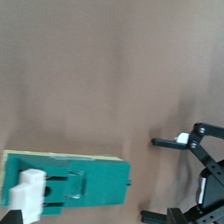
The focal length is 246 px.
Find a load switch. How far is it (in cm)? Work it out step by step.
Position in the image: (91, 183)
Edge pixels: (63, 209), (67, 154)
Size in pixels = √((67 − 63)² + (209 − 154)²) = 55 px
Physical size ≈ 4.9 cm
Distance from the camera = focal length × physical size / size in pixels = 246 × 4.9 / 55 = 21.9 cm
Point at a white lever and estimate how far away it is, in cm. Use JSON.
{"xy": [28, 196], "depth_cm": 16.8}
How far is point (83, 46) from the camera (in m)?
0.242
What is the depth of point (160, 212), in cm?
31.9
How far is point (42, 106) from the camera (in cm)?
22.9
